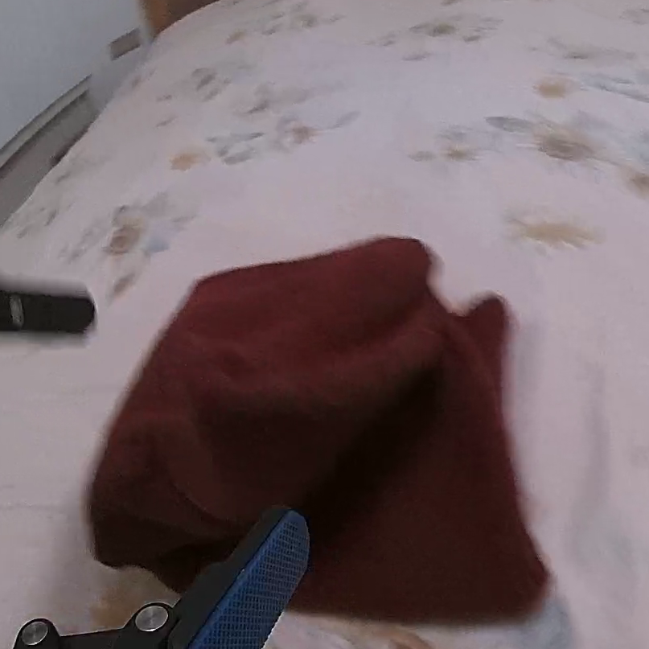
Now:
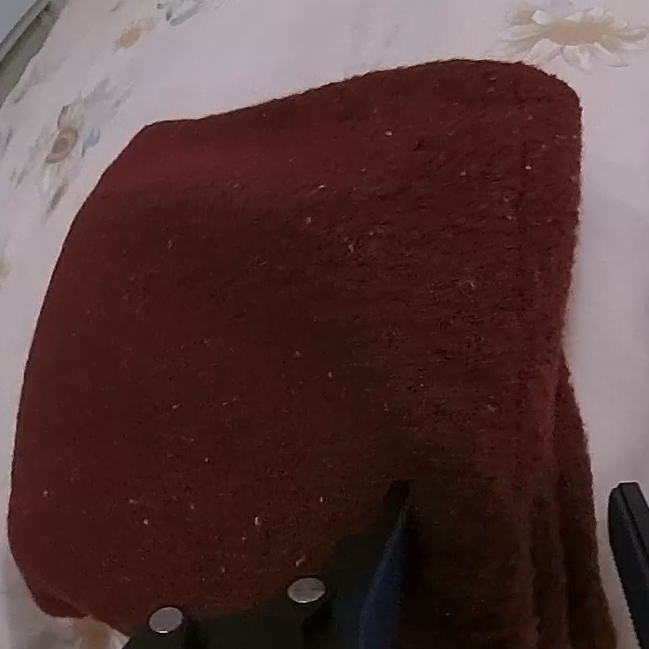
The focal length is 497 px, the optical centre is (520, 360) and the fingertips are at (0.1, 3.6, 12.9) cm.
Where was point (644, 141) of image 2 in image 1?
[593, 310]
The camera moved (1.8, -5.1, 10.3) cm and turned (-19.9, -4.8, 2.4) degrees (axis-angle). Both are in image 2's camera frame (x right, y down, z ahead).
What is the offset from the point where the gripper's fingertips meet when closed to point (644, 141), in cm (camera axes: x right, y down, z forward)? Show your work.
Match in image 1: (593, 310)
Lens distortion: too large to triangulate
Depth by eye ≈ 21.0 cm
Right of the camera ≈ 5.8 cm
Down from the camera ≈ -10.2 cm
Offset = (right, down, depth) − fingertips = (5.8, -10.2, 21.0) − (0.1, 3.6, 12.9) = (5.7, -13.8, 8.1) cm
If I closed now, would that point be between the fingertips? no
